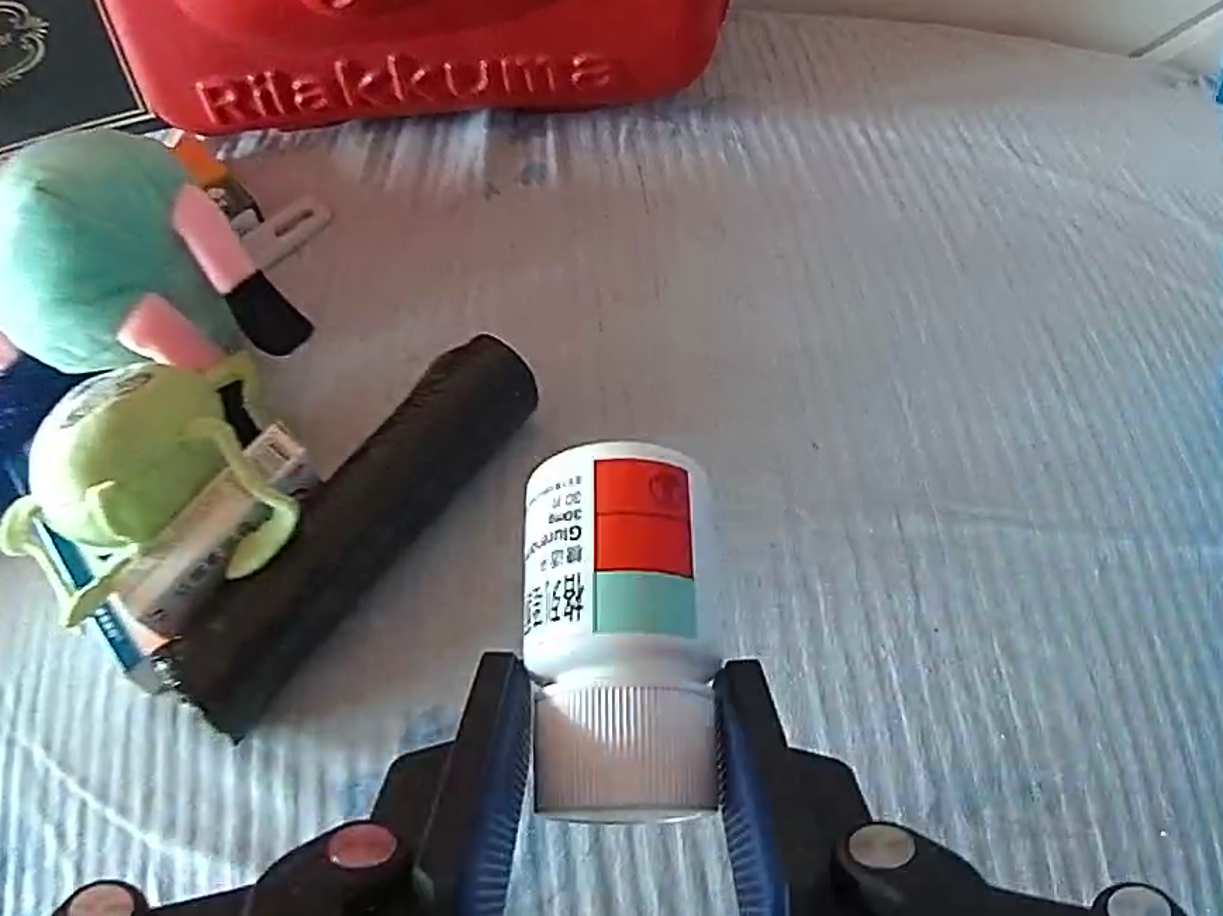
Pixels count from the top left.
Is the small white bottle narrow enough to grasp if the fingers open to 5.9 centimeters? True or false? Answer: true
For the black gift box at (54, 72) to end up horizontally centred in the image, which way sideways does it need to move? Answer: right
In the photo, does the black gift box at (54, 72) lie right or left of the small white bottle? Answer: left
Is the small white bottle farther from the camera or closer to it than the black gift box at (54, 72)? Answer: closer
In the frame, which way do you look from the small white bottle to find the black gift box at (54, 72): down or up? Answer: up
